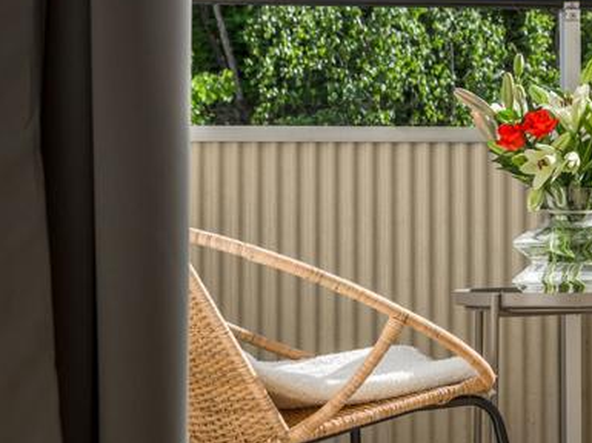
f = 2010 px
### Which is further into the scene, the clear glass vase at 571,246 or the vertical railing post at 569,43?
The vertical railing post.

### Could you estimate how far the white cushion at 343,365 is from the camera?
4.19 m.

### What's the camera depth reading for the flower bouquet at 566,173?
3.96 m.

